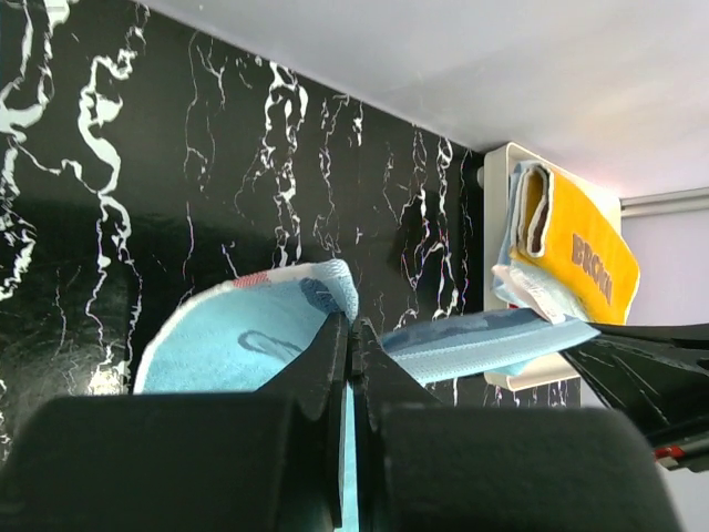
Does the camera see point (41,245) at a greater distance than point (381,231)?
No.

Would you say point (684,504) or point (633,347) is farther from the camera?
Point (684,504).

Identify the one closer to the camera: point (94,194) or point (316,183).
Point (94,194).

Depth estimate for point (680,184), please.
641 mm.

